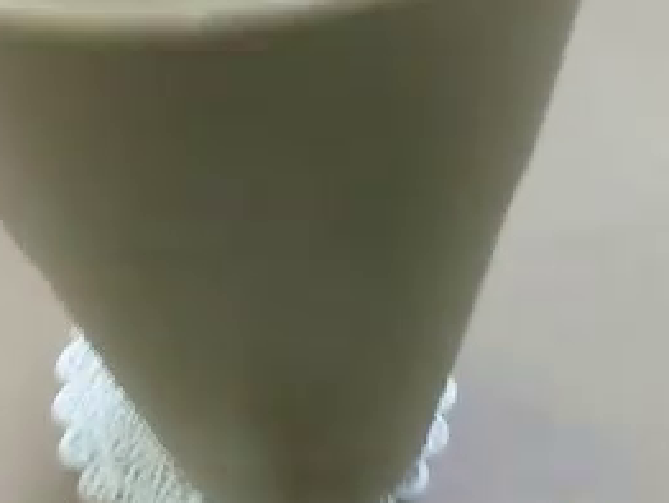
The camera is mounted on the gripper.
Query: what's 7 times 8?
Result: 7 times 8 is 56.
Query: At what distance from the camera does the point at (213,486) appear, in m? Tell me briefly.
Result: Maybe 0.179 metres.
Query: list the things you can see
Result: A tapered olive-brown cup-like container, a white scalloped-edge mat or doily, and a plain pale surface.
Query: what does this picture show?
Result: A blurry close-up of a dull olive-brown, cup-like container in front of a white textured piece with a scalloped edge, on a plain pale surface.
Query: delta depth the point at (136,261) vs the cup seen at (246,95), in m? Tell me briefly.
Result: Roughly 0.022 metres farther from the camera.
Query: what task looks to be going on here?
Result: Unclear, maybe handling or placing a cup on a coaster
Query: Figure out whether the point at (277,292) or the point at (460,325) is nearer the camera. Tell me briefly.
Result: It's the point at (277,292).
